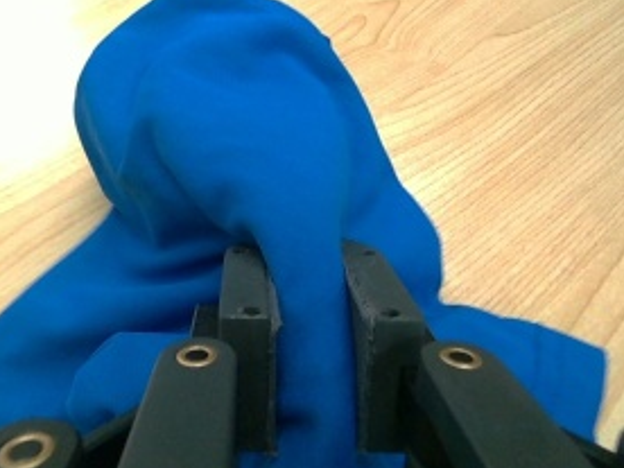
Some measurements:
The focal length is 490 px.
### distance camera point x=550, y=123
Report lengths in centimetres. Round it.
22 cm

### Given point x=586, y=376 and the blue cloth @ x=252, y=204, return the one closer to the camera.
the blue cloth @ x=252, y=204

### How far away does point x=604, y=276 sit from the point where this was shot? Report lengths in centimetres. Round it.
18 cm

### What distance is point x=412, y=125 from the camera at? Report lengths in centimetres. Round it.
21 cm

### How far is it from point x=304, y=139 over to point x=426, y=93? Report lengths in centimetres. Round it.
13 cm

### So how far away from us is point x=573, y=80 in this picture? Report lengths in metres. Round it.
0.24 m

